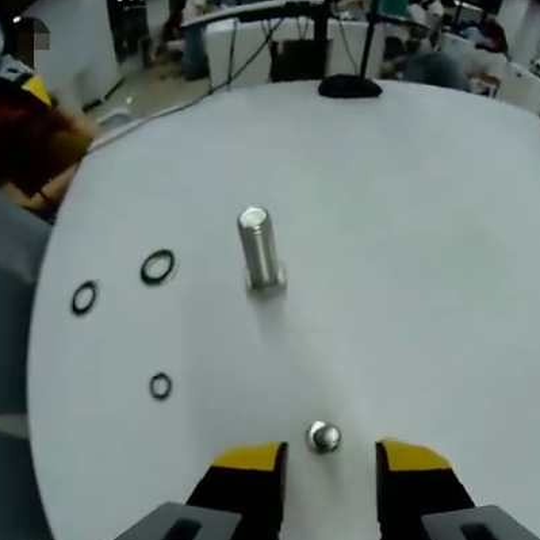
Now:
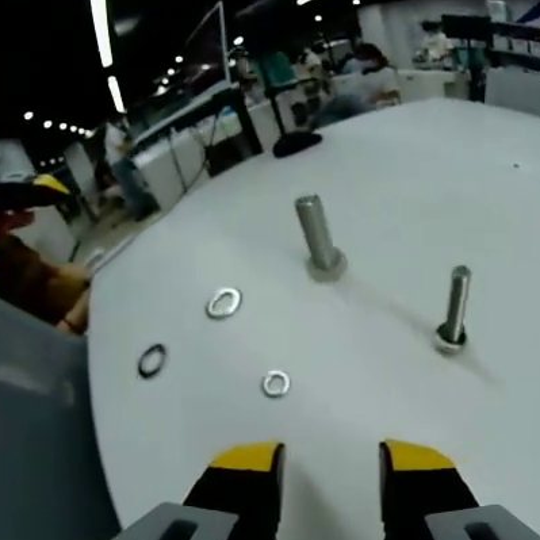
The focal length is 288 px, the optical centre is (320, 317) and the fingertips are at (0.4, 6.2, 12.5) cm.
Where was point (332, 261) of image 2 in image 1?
[269, 280]
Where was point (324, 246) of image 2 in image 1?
[264, 264]
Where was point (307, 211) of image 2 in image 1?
[252, 235]
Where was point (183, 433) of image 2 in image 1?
[86, 388]
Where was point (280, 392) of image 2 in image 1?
[163, 394]
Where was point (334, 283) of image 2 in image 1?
[264, 302]
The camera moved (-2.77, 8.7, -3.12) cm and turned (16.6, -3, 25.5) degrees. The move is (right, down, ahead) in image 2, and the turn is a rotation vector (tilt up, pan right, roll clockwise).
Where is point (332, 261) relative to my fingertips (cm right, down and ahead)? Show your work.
Match in image 1: (269, 280)
Lens distortion: small
Without the rotation = (269, 280) rotated by (-16.6, 3, -25.5) degrees = (291, 384)
Parallax in y = 384 - 261 = 123 px
Pixels from centre = 384 - 317 = 67 px
Depth = (focal length * move down - pixels from centre * move ahead) / parallax = (288 * 8.7 - 67 * (-3.12)) / 123 = (2505.6 - (-209.04)) / 123 = 2714.64 / 123 = 22.1 cm
Right of the camera = (x - centre x) * depth / focal length = (332 - 320) * 22.1 / 288 = 0.9 cm
Down from the camera = (y - centre y) * depth / focal length = (261 - 317) * 22.1 / 288 = -4.3 cm
Offset = (right, down, depth) - fingertips = (0.9, -4.3, 22.1) - (0.4, 6.2, 12.5) = (0.5, -10.5, 9.6) cm
Between the fingers? no
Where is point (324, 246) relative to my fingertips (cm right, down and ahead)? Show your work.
Match in image 1: (264, 264)
Lens distortion: small
Without the rotation = (264, 264) rotated by (-16.6, 3, -25.5) degrees = (280, 371)
Parallax in y = 371 - 246 = 125 px
Pixels from centre = 371 - 317 = 54 px
Depth = (focal length * move down - pixels from centre * move ahead) / parallax = (288 * 8.7 - 54 * (-3.12)) / 125 = (2505.6 - (-168.48)) / 125 = 2674.08 / 125 = 21.4 cm
Right of the camera = (x - centre x) * depth / focal length = (324 - 320) * 21.4 / 288 = 0.3 cm
Down from the camera = (y - centre y) * depth / focal length = (246 - 317) * 21.4 / 288 = -5.3 cm
Offset = (right, down, depth) - fingertips = (0.3, -5.3, 21.4) - (0.4, 6.2, 12.5) = (-0.1, -11.5, 8.9) cm
Between the fingers? no
